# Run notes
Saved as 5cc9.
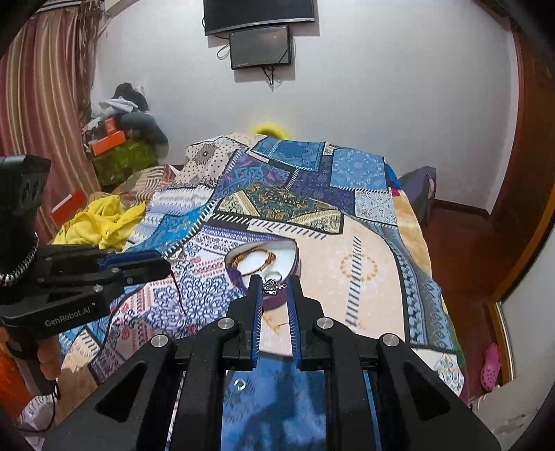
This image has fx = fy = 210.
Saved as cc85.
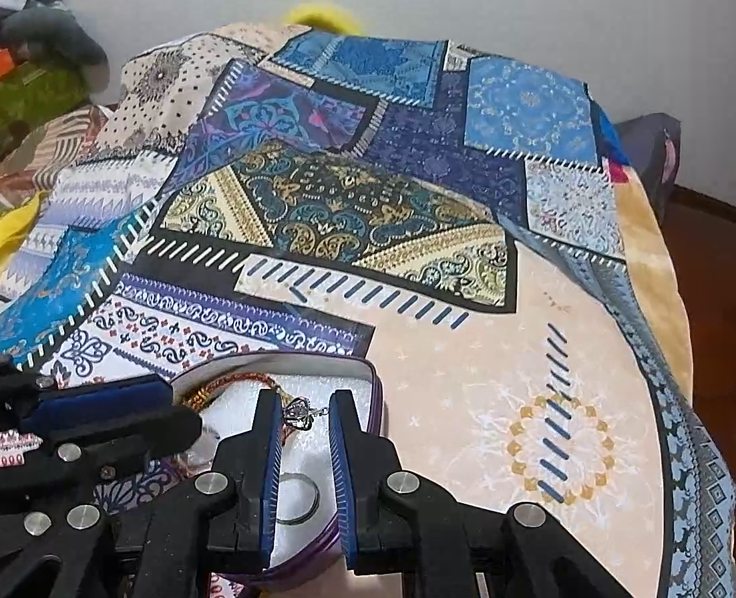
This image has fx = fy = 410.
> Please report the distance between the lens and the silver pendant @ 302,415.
16.4 centimetres
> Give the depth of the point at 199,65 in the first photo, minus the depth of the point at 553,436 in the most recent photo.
99.2 centimetres
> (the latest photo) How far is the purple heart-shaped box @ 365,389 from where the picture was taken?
16.5 centimetres
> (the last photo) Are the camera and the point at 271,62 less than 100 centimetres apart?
yes
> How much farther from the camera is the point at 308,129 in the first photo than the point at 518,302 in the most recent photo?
110.7 centimetres
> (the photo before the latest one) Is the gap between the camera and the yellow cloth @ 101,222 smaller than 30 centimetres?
no
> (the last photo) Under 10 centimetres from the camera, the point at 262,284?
no
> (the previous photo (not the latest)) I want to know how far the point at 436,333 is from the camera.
17.2 centimetres
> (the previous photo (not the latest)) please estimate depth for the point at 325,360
6.5 centimetres
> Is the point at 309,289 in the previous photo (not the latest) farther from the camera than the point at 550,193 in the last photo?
no
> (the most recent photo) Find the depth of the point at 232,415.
16.7 centimetres
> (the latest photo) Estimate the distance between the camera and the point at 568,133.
49.1 centimetres
